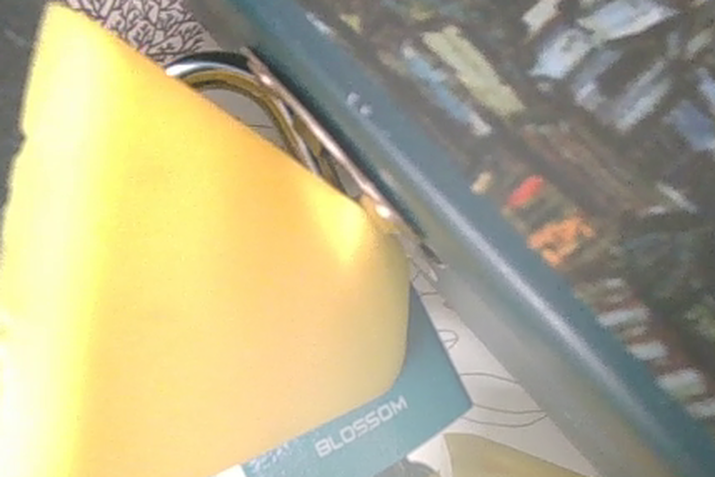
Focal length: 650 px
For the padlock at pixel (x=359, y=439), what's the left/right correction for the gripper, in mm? Left 7 mm.
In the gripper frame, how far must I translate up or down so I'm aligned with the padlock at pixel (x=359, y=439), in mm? Up 25 mm.
